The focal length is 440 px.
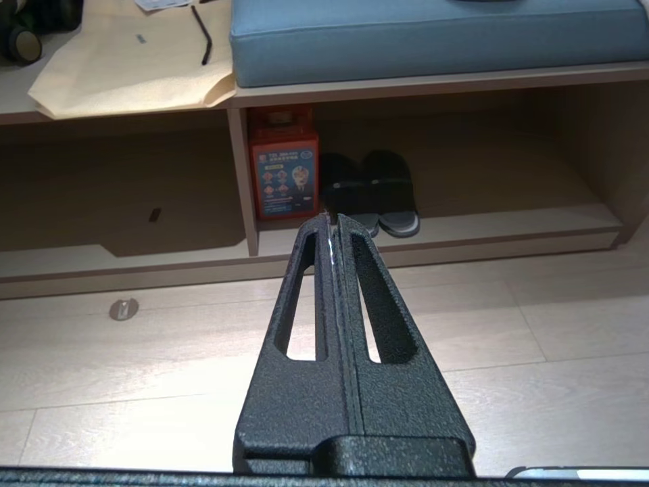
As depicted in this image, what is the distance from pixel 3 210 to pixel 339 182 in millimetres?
785

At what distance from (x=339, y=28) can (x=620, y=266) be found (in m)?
0.813

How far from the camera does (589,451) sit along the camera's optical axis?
72.6 centimetres

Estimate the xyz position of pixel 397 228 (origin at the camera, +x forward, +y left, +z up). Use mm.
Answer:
(931, -150, 32)

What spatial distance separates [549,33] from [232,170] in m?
0.712

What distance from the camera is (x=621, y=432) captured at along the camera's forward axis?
2.463 ft

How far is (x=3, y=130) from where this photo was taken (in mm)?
1122

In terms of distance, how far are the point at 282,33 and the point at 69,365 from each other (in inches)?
27.48

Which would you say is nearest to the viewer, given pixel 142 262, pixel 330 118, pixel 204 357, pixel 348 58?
pixel 348 58

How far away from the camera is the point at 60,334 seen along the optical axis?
2.750 feet

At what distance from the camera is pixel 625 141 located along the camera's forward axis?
95.6 centimetres

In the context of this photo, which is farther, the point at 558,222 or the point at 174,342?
the point at 558,222

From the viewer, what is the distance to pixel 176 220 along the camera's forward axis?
0.962 meters

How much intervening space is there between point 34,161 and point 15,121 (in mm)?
578

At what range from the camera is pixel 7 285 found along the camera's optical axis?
85.2 cm

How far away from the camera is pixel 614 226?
0.979 meters

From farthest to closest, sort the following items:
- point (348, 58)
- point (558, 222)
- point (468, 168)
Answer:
1. point (468, 168)
2. point (558, 222)
3. point (348, 58)

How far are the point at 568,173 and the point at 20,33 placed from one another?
1.175 m

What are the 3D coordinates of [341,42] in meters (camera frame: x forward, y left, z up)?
(0.636, -0.023, 0.289)

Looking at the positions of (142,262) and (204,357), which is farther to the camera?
(142,262)

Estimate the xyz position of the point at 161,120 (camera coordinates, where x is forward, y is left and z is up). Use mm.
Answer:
(1175, 446, 338)

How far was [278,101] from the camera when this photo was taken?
66.8 cm
